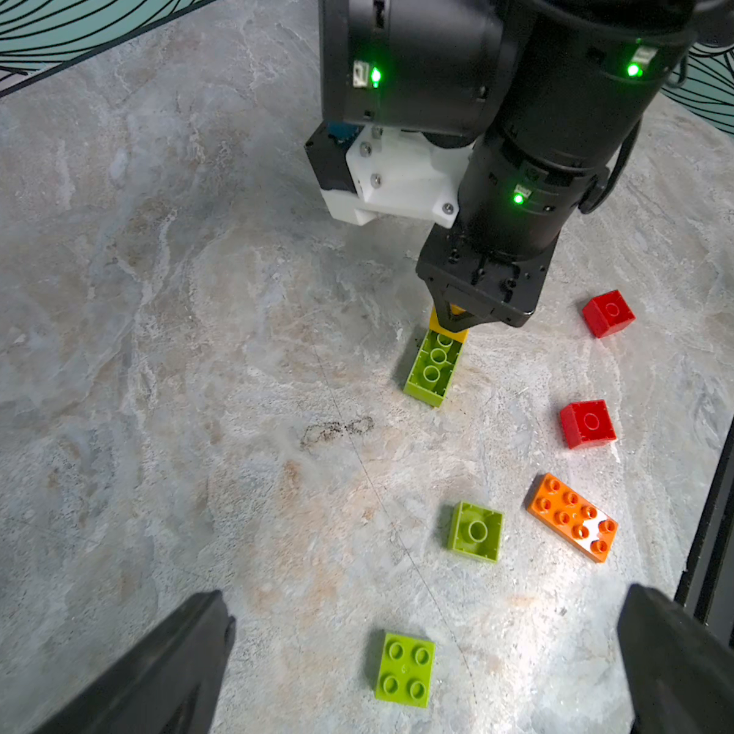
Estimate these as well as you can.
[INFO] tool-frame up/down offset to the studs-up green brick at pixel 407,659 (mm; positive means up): -179
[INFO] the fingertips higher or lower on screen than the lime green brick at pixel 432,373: lower
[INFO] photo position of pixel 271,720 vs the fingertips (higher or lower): lower
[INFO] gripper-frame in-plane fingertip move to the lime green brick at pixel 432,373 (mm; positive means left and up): -8, -62
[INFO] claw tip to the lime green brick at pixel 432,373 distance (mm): 242
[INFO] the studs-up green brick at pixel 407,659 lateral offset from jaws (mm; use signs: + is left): +9
